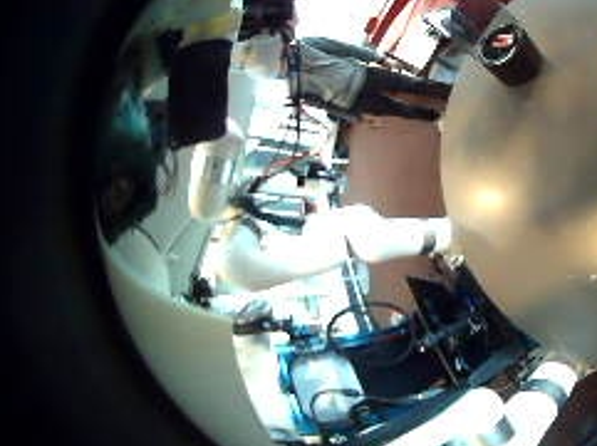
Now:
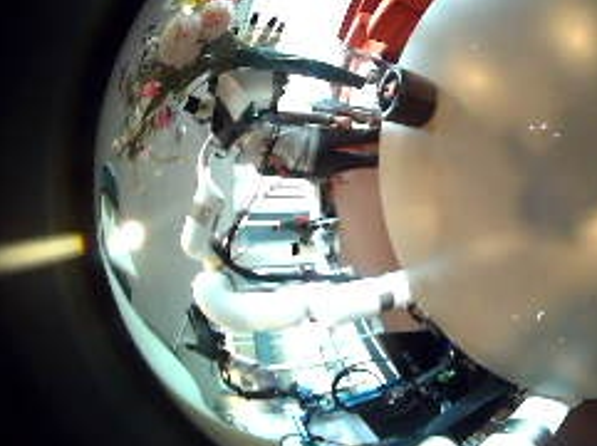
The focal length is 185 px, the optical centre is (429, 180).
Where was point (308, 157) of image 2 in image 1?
[349, 92]
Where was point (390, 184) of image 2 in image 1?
[456, 135]
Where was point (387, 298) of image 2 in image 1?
[429, 242]
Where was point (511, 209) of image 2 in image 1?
[592, 183]
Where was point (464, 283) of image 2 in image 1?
[522, 241]
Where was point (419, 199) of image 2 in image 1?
[493, 154]
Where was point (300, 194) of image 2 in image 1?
[314, 129]
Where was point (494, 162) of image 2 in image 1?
[586, 140]
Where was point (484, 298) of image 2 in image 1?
[539, 258]
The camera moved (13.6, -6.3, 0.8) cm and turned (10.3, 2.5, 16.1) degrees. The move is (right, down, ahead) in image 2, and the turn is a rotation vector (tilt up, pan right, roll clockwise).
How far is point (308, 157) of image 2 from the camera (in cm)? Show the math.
Match in image 1: (349, 92)
Lens distortion: too large to triangulate
Depth by eye ~ 116.0 cm
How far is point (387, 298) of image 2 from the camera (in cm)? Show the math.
Match in image 1: (429, 242)
Lens distortion: too large to triangulate
Depth by eye ~ 41.1 cm
